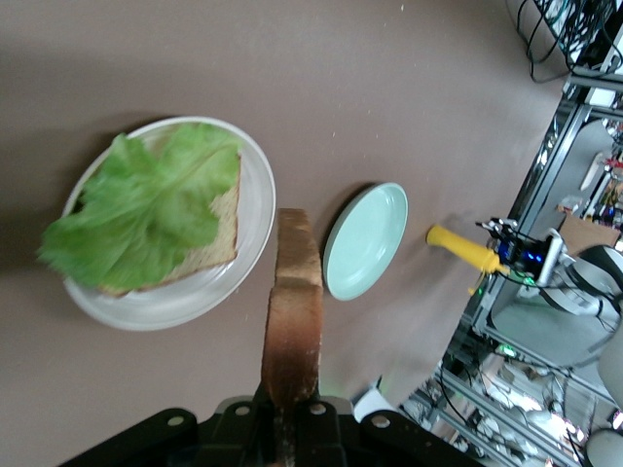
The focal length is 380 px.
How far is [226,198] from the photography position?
0.38 metres

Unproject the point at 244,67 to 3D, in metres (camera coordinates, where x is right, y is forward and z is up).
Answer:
(-0.064, 0.342, 0.155)

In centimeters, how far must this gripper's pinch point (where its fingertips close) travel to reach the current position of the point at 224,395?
41.7

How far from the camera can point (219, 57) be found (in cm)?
32.0

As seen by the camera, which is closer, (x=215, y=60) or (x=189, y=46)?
(x=189, y=46)

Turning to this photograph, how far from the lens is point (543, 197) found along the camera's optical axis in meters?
1.92

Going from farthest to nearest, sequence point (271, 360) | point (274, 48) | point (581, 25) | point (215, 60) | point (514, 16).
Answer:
point (581, 25) → point (514, 16) → point (274, 48) → point (215, 60) → point (271, 360)

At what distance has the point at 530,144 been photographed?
3.912 ft

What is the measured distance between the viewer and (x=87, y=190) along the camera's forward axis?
0.834ft

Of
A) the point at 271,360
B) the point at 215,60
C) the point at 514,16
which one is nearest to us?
the point at 271,360

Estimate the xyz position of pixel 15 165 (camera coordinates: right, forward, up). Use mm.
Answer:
(-200, 250, 48)

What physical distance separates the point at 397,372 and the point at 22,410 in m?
1.02

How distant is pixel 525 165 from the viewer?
4.152ft

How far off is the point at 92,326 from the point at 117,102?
0.652 ft

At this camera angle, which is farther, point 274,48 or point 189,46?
point 274,48

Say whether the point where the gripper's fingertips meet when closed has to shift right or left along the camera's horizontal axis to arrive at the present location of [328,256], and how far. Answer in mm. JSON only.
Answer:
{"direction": "right", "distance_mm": 30}

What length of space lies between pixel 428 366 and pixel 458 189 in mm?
869

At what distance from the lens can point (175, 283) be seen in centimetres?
37.5

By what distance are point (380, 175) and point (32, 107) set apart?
451mm

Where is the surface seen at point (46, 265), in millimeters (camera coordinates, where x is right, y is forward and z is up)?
(-209, 292, -21)

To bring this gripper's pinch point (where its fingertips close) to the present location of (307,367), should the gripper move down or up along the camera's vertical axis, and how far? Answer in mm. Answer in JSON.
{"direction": "up", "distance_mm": 21}

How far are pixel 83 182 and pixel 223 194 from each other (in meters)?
0.12

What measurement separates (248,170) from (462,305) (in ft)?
4.26

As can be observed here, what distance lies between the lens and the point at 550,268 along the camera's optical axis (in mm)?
740

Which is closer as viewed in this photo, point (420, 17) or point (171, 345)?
point (171, 345)

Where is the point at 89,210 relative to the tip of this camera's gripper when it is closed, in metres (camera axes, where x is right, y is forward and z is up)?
(-0.145, 0.094, 0.081)

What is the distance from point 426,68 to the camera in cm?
56.2
